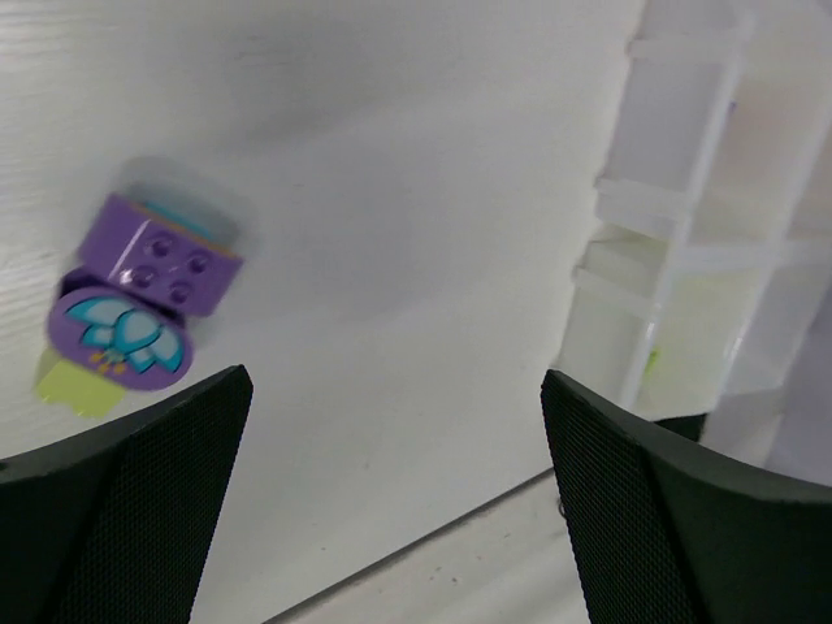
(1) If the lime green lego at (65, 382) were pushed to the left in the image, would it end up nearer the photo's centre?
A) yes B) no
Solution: B
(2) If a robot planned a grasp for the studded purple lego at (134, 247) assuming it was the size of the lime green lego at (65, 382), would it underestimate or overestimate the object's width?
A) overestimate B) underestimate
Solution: B
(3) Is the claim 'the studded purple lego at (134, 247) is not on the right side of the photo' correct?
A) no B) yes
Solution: B
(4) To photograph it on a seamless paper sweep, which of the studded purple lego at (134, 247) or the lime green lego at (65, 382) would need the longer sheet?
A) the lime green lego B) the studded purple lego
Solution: B
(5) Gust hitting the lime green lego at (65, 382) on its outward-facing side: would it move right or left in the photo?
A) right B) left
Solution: A
